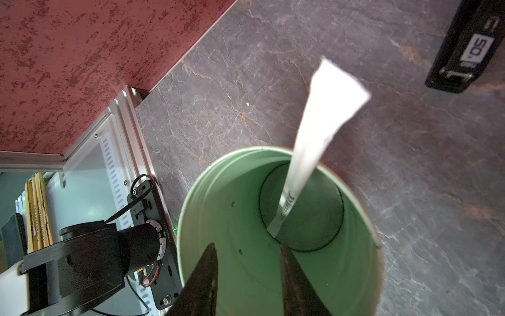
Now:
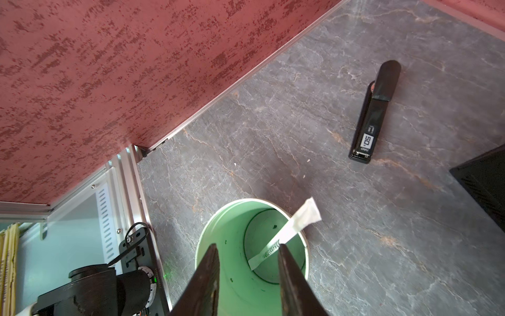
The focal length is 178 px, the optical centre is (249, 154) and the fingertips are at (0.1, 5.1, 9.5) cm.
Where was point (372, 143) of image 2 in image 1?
[488, 52]
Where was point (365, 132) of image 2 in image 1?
[478, 31]
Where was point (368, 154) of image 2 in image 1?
[472, 75]
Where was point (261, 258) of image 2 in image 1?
[279, 221]
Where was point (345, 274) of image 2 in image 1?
[397, 249]
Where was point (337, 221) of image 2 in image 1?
[392, 181]
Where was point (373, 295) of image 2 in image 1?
[438, 280]
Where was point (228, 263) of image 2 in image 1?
[237, 231]
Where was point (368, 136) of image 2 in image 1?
[482, 38]
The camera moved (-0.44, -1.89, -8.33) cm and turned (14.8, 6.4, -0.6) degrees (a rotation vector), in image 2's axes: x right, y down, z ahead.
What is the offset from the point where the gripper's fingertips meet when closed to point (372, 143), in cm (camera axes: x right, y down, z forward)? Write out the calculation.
In image 1: (488, 52)
Lens distortion: small
With the camera's turn undone = (488, 52) rotated by (-14.8, -6.4, 0.6) degrees = (422, 116)
Shift in x = 422 - 372 = 50 px
Pixels from centre = 422 - 249 = 173 px
Depth = (focal length * move right - pixels from centre * move ahead) / shift = (178 * (-0.44) - 173 * (-8.33)) / 50 = (-78.32 - (-1441.09)) / 50 = 1362.77 / 50 = 27.3 cm
Right of the camera: about 19.1 cm
Down from the camera: about -1.5 cm
Offset = (right, down, depth) - fingertips = (19.1, -1.5, 27.3) - (0.1, 5.1, 9.5) = (19.0, -6.6, 17.8) cm
Between the fingers? no
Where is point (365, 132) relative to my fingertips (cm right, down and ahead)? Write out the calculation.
In image 1: (478, 31)
Lens distortion: small
With the camera's turn undone = (478, 31) rotated by (-14.8, -6.4, 0.6) degrees = (411, 101)
Shift in x = 411 - 365 = 46 px
Pixels from centre = 411 - 249 = 162 px
Depth = (focal length * move right - pixels from centre * move ahead) / shift = (178 * (-0.44) - 162 * (-8.33)) / 46 = (-78.32 - (-1349.46)) / 46 = 1271.14 / 46 = 27.6 cm
Right of the camera: about 18.2 cm
Down from the camera: about -3.3 cm
Offset = (right, down, depth) - fingertips = (18.2, -3.3, 27.6) - (0.1, 5.1, 9.5) = (18.1, -8.4, 18.1) cm
Between the fingers? no
